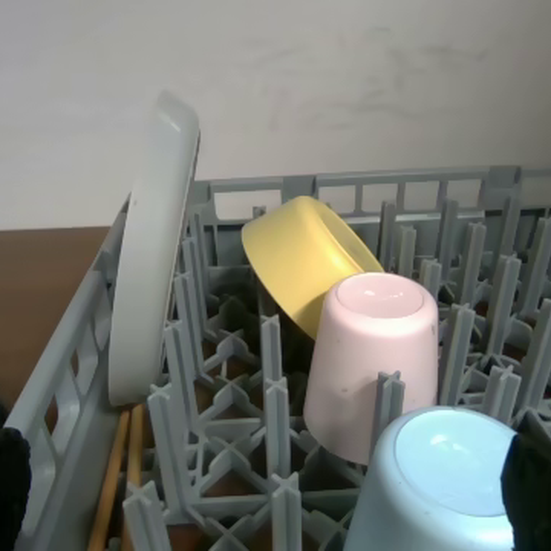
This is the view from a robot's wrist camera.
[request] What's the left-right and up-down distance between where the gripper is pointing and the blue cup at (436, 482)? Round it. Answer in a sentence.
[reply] Move 2 inches to the right and 2 inches down to align with the blue cup at (436, 482).
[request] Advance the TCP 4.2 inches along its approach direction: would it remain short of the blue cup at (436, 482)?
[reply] No.
